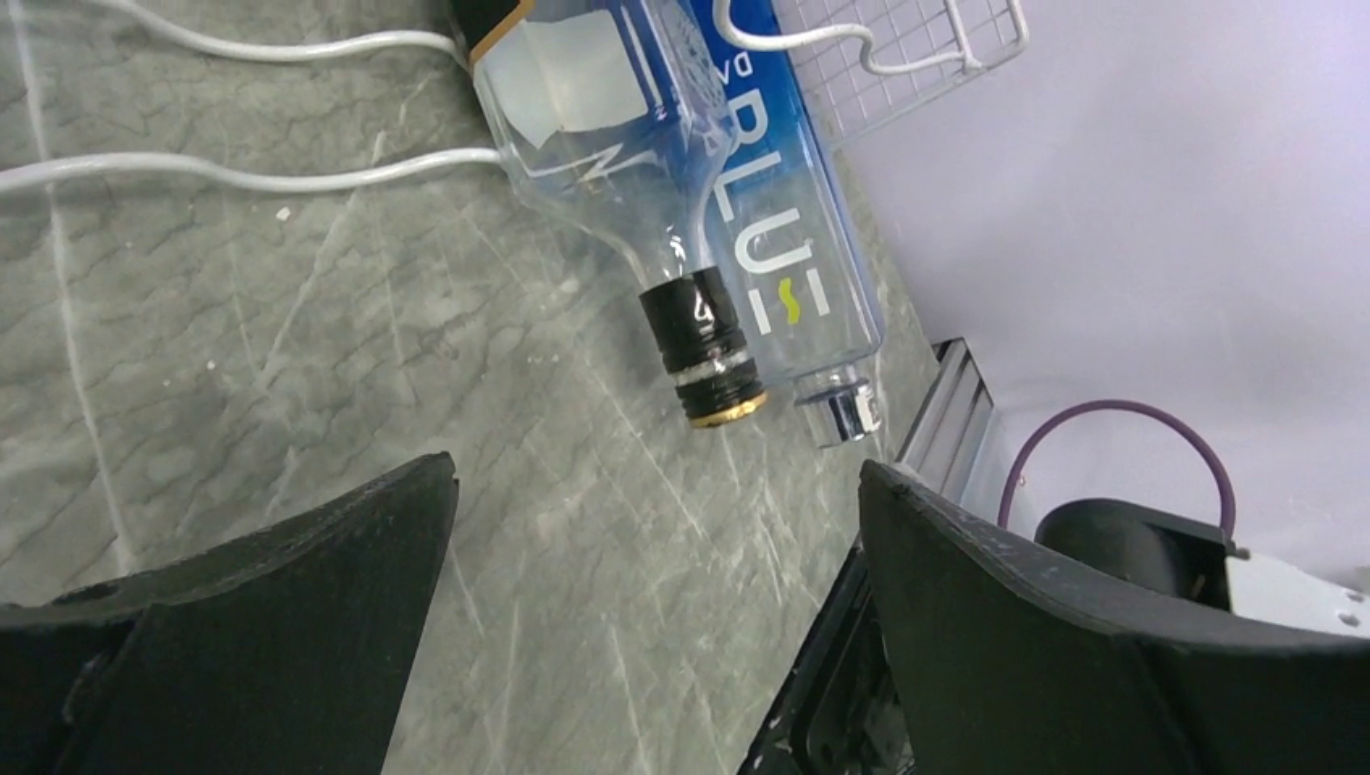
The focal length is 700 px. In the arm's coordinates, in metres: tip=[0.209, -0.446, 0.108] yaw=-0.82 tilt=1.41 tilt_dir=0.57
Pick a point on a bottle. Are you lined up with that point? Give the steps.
Bottle: pixel (592, 71)
Spot straight below the gripper: (434, 536)
Offset right in the picture ≈ -0.014 m (measured in the arm's xy plane; from this camera angle, the point appears right of the landing spot)
Offset up in the picture ≈ 0.125 m
Picture right, in the arm's axes = (cos(yaw), sin(yaw)) = (cos(-0.82), sin(-0.82)) = (0.682, -0.731)
Picture up, in the arm's axes = (-sin(yaw), cos(yaw)) = (0.731, 0.682)
Move = offset right * picture right + offset up * picture up = -0.014 * (0.682, -0.731) + 0.125 * (0.731, 0.682) = (0.082, 0.095) m
Target = tip + move = (0.209, -0.446) + (0.082, 0.095) = (0.291, -0.351) m
Distance to move = sqrt(0.082^2 + 0.095^2) = 0.125 m
Lined up (within 0.02 m)? 0.125 >= 0.02, so no
